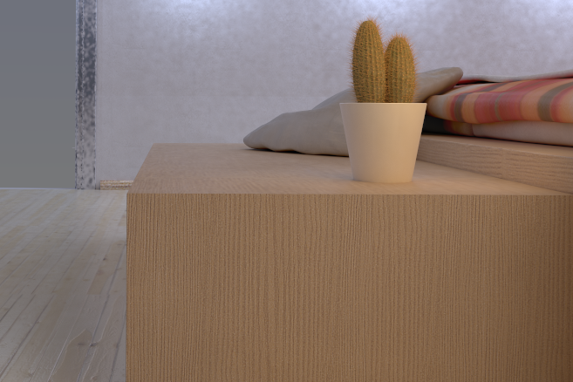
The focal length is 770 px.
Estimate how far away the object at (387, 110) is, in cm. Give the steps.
Edge pixels: (397, 34), (368, 181)
True span ≈ 25.6 cm
Span in pixels = √((397 - 368)² + (181 - 34)²) = 150 px
Depth = focal length × true span / span in pixels = 770 × 25.6 / 150 = 131.4 cm
